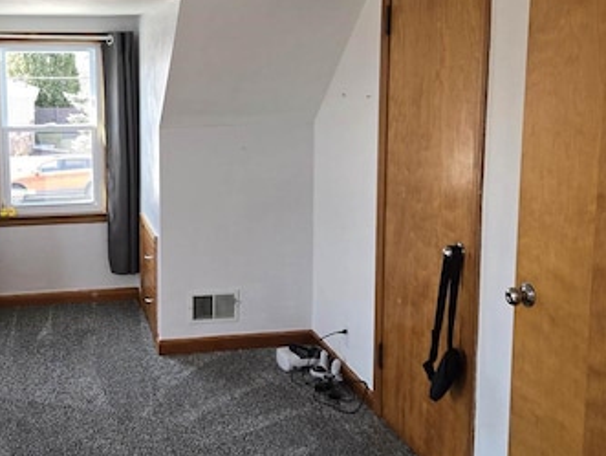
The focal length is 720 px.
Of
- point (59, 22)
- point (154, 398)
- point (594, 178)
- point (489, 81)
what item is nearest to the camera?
point (594, 178)

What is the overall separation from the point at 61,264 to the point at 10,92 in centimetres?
117

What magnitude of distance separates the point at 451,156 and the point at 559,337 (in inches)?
32.3

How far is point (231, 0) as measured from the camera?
3.02m

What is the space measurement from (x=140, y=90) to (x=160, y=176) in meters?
0.91

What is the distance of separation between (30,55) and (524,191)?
3361 mm

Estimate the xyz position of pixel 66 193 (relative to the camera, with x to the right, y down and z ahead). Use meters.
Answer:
(-1.57, -0.23, 4.63)

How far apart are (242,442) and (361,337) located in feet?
2.58

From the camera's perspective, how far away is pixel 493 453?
2565 millimetres

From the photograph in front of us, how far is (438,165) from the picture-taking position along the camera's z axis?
2.72 metres

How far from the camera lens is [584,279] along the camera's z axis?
1.92 m

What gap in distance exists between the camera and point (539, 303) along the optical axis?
209 cm

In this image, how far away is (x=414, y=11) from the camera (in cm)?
279

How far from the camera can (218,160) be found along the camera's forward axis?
3.75m

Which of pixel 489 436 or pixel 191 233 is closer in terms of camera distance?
pixel 489 436

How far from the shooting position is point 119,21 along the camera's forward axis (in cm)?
425

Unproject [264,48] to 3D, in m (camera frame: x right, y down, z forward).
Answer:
(-0.18, -0.84, 3.32)

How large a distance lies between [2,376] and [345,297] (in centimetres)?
174

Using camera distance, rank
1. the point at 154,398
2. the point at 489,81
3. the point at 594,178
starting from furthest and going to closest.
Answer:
1. the point at 154,398
2. the point at 489,81
3. the point at 594,178

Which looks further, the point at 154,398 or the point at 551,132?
the point at 154,398

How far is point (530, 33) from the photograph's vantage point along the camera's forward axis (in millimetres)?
2008

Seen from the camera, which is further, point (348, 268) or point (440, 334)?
point (348, 268)

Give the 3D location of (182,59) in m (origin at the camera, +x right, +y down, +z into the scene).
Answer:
(-0.56, -0.78, 3.24)
